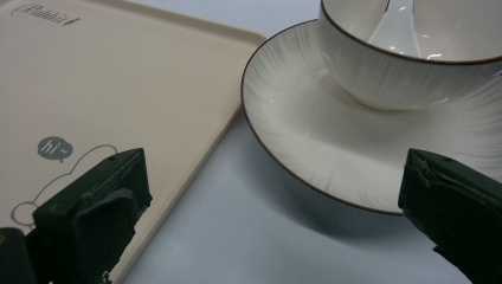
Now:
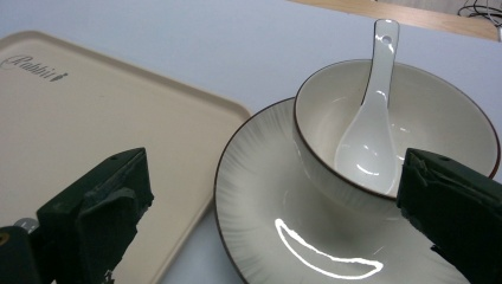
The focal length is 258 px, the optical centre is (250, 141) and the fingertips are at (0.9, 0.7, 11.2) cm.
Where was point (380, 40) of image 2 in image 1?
out of view
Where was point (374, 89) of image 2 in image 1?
[396, 4]
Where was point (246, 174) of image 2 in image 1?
[268, 88]
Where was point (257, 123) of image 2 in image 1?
[278, 42]
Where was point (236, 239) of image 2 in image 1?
[267, 138]
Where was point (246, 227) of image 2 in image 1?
[275, 132]
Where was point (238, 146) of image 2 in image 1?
[260, 61]
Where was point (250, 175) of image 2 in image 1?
[272, 90]
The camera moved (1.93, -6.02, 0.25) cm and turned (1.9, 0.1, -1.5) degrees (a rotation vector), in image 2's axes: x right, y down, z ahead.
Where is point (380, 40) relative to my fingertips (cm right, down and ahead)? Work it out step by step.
Match in image 1: out of view, so can't triangulate
Depth by eye ≈ 19.0 cm
Right of the camera = (x − centre x) × depth ÷ focal length = (380 − 250) × 19.0 ÷ 258 = 9.6 cm
Down from the camera = (y − centre y) × depth ÷ focal length = (40 − 141) × 19.0 ÷ 258 = -7.4 cm
From the fingertips = (right, down, depth) − fingertips = (9.6, -7.4, 19.0) − (0.9, 0.7, 11.2) = (8.7, -8.1, 7.8) cm
Between the fingers? no
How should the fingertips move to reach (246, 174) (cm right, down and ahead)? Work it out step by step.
Match in image 1: (268, 88)
Lens distortion: small
Without the rotation = (268, 88) rotated by (-1.9, -0.1, 1.5) degrees = (269, 97)
Shift in y = 97 − 174 = -77 px
Pixels from centre = 97 − 141 = -44 px
Depth = (focal length × move down − pixels from centre × move ahead) ÷ shift = (258 × (-6.02) − (-44) × 0.25) ÷ (-77) = (-1553.16 − (-11)) ÷ (-77) = -1542.16 ÷ (-77) = 20.0 cm
Right of the camera = (x − centre x) × depth ÷ focal length = (246 − 250) × 20.0 ÷ 258 = -0.3 cm
Down from the camera = (y − centre y) × depth ÷ focal length = (174 − 141) × 20.0 ÷ 258 = 2.6 cm
From the fingertips = (right, down, depth) − fingertips = (-0.3, 2.6, 20.0) − (0.9, 0.7, 11.2) = (-1.2, 1.9, 8.8) cm
Between the fingers? no
